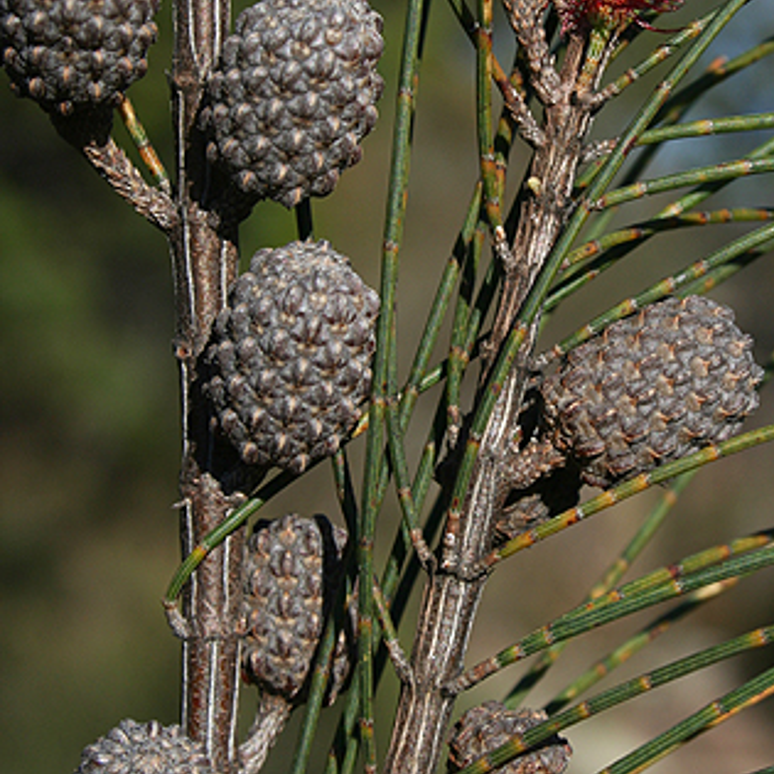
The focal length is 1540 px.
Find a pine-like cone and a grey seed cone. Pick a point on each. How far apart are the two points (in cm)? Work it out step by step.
Pine-like cone: at (291, 357), depth ≈ 13.0 cm
Grey seed cone: at (296, 89), depth ≈ 13.0 cm
Difference in the image plane ≈ 2.3 cm
Depth difference = 13.0 − 13.0 = 0.0 cm
Distance = √(difference in the image plane² + depth difference²) = √(2.3² + 0.0²) = 2.3 cm
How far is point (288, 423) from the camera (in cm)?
13.2
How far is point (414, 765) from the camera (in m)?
0.142
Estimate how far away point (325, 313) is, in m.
0.131
